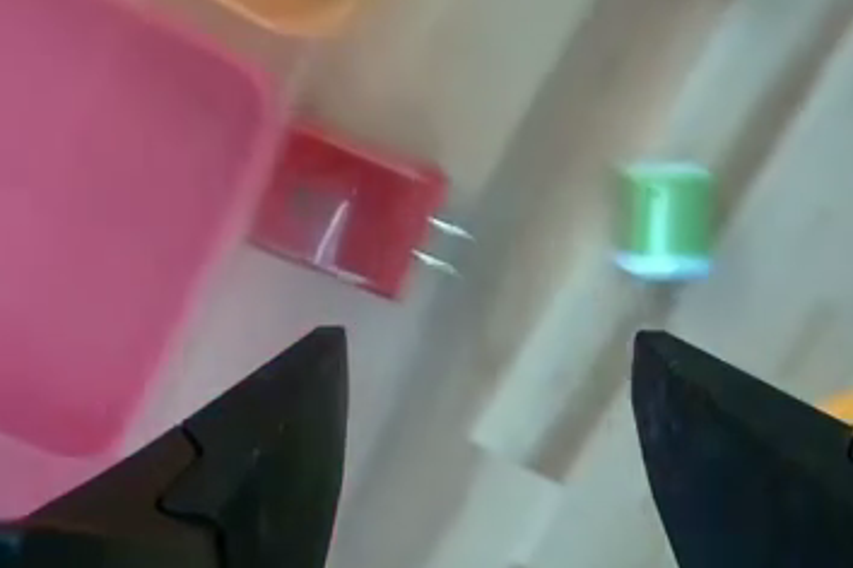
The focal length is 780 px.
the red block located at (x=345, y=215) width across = 5.4 cm
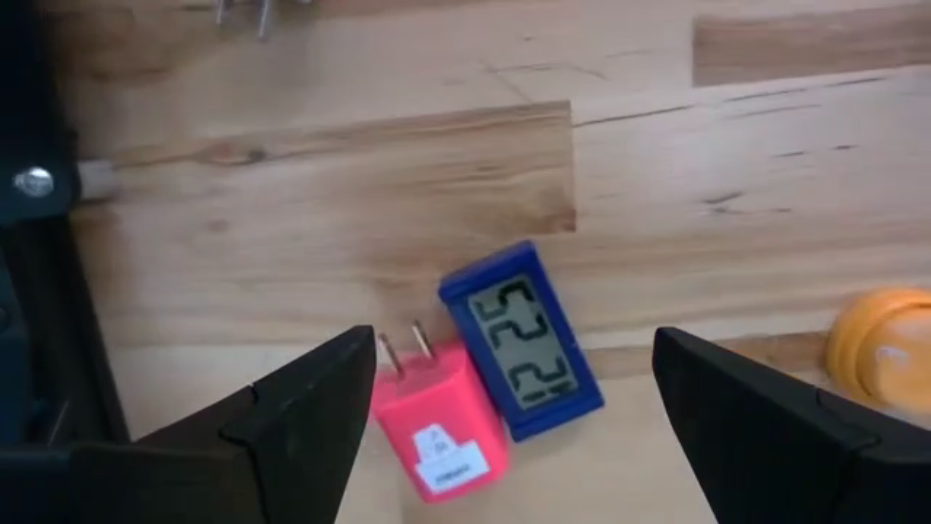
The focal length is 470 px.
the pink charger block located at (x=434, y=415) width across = 3.5 cm
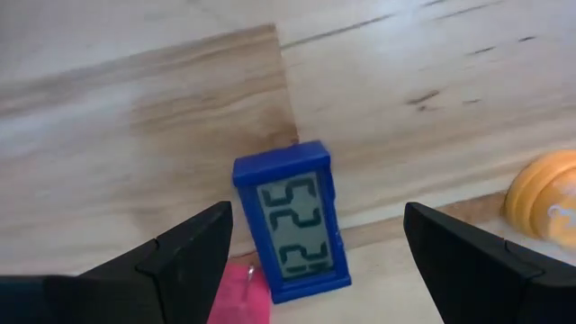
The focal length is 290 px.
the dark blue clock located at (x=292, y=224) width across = 3.1 cm
